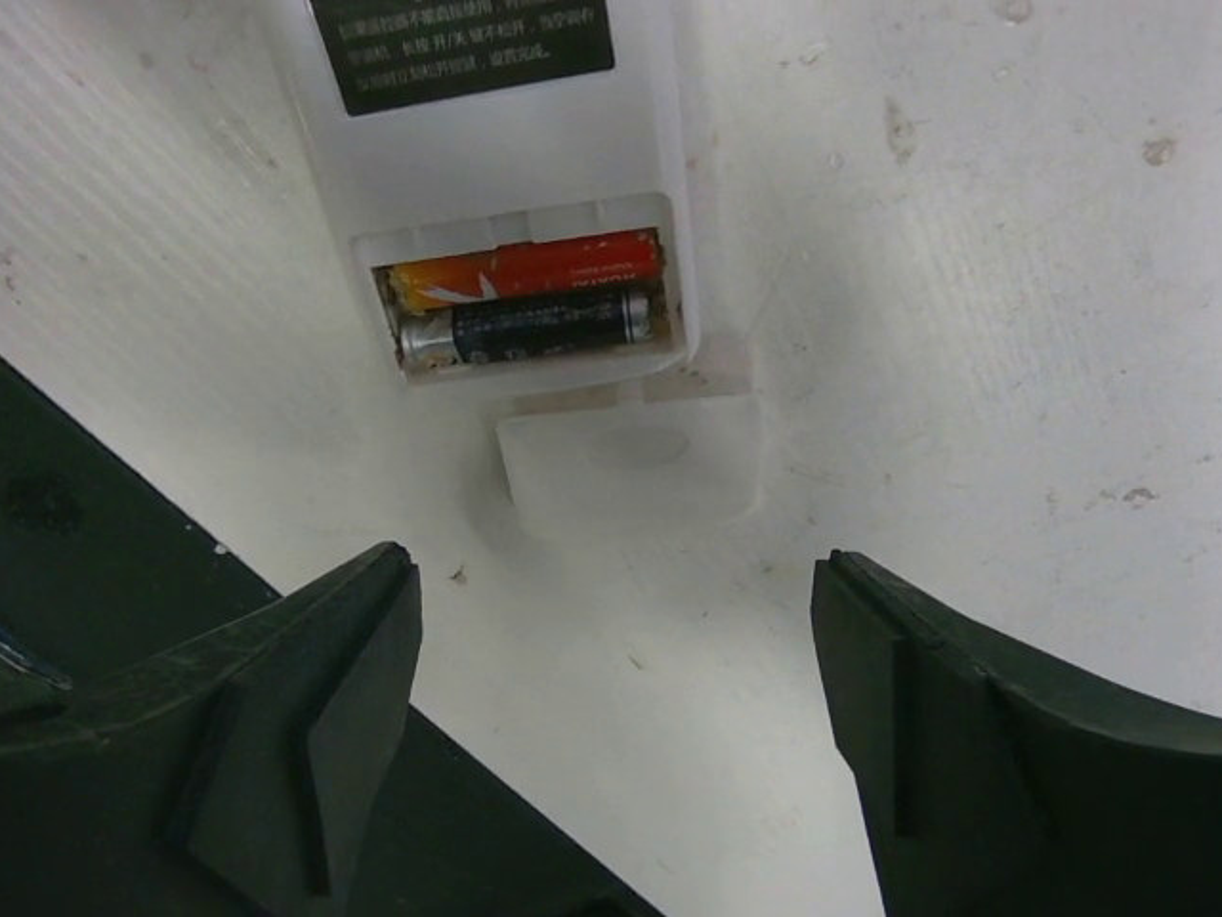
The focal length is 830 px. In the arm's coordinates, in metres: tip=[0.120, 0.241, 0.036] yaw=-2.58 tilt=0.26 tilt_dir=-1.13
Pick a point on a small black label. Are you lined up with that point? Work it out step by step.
Small black label: at (421, 52)
Going straight down, the gripper lands at: (612, 473)
Error right in the picture ≈ -0.024 m
Error up in the picture ≈ 0.081 m
Picture right, in the arm's axes = (cos(yaw), sin(yaw)) = (cos(-2.58), sin(-2.58)) = (-0.846, -0.533)
Picture up, in the arm's axes = (-sin(yaw), cos(yaw)) = (0.533, -0.846)
Move = error right × picture right + error up × picture up = -0.024 × (-0.846, -0.533) + 0.081 × (0.533, -0.846) = (0.063, -0.056) m
Target = tip + move = (0.120, 0.241) + (0.063, -0.056) = (0.183, 0.185) m
Length of the move = √(0.063² + (-0.056)²) = 0.084 m
Lined up (within 0.02 m)? 0.084 ≥ 0.02, so no
